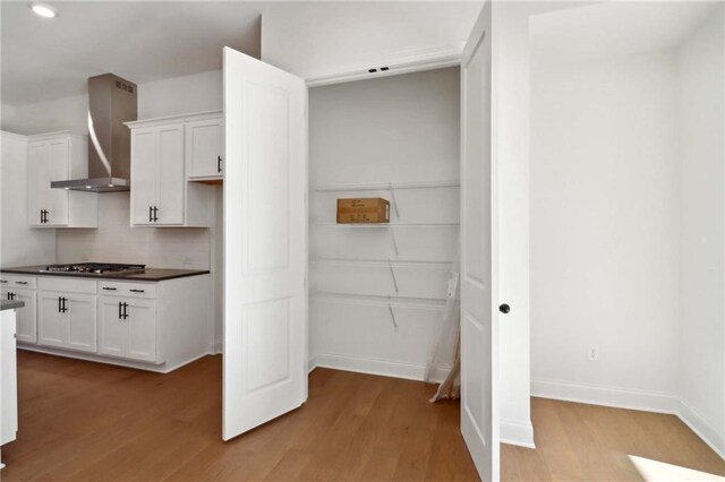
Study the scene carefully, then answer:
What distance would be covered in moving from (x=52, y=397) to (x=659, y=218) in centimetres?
484

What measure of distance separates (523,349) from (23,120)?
6657 millimetres

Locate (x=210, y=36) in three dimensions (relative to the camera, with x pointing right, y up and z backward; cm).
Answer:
(-138, 185, -321)

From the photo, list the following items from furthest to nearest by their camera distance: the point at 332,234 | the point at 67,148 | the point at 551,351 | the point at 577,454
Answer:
the point at 67,148
the point at 332,234
the point at 551,351
the point at 577,454

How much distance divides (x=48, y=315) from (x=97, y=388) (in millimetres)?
1430

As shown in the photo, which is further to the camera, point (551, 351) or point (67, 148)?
point (67, 148)

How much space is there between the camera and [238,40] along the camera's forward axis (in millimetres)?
3293

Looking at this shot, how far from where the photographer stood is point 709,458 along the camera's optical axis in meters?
2.04

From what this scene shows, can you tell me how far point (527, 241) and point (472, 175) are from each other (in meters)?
0.55

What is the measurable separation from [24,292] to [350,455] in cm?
415

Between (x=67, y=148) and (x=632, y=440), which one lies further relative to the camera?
(x=67, y=148)

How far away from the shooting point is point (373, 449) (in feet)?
6.93

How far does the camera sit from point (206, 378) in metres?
3.21

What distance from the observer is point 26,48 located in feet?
11.1

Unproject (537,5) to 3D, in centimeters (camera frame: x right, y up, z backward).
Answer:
(105, 141, -212)

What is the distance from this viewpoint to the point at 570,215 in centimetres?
276

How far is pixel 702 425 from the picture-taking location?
88.6 inches

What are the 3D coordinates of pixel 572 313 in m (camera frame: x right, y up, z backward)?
(1.65, -0.57, -2.78)

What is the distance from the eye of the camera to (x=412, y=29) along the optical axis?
95.0 inches

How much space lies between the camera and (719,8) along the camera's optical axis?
2.13 m

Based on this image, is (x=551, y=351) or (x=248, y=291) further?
(x=551, y=351)

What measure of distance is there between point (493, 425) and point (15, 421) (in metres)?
2.63

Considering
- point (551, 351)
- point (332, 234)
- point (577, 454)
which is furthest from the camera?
point (332, 234)
